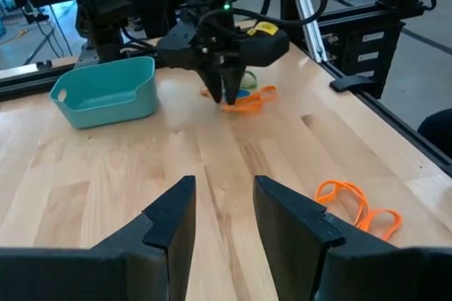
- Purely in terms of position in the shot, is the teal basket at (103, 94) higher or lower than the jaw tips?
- higher
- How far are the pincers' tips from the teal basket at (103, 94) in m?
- 0.435 meters
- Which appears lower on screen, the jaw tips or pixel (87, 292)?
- pixel (87, 292)
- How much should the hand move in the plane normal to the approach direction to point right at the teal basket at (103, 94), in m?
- left 0.177 meters, down 0.035 meters
